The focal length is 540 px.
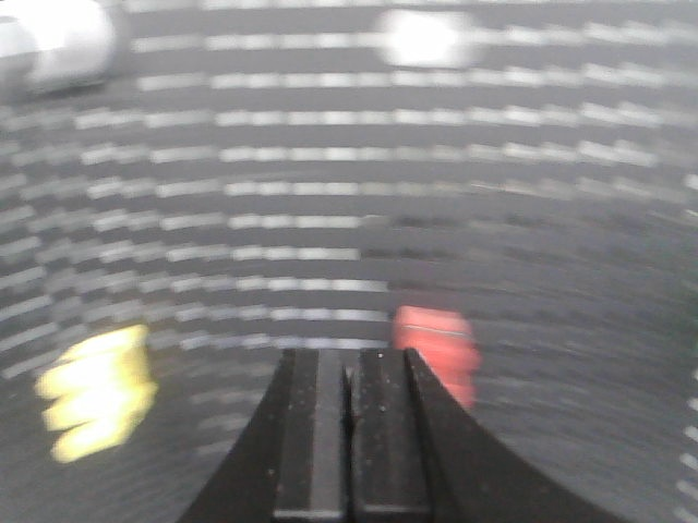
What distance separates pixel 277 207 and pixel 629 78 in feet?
0.551

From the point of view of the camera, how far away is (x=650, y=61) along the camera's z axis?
9.21 inches

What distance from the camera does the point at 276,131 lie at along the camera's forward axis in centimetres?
25.4

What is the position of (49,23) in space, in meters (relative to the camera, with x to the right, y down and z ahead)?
(-0.118, -0.087, 0.214)

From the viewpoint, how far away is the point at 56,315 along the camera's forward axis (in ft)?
0.952

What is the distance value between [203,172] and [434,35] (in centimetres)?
12.5

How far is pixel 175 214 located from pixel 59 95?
0.251ft

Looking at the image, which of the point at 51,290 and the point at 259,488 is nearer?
the point at 259,488

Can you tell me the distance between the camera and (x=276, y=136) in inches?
10.05

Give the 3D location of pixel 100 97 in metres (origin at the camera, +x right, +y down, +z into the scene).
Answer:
(-0.118, -0.070, 0.258)

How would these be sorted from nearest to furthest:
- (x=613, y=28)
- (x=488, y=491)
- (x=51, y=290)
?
1. (x=488, y=491)
2. (x=613, y=28)
3. (x=51, y=290)

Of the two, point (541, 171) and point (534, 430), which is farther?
point (534, 430)

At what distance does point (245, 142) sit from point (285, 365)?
0.173 m

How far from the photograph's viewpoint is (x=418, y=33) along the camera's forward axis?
0.784ft

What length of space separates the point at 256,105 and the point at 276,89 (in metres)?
0.012

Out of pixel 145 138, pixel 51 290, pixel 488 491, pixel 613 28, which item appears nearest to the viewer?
pixel 488 491

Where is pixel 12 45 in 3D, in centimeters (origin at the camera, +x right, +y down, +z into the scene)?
(-12.1, -7.2, 19.5)

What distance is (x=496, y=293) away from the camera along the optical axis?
264 mm

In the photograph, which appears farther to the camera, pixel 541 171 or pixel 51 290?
pixel 51 290

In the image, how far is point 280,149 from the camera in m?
0.257

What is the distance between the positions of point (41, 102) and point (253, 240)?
0.390 feet

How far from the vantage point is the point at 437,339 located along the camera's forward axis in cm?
25.9

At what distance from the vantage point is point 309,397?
0.303ft
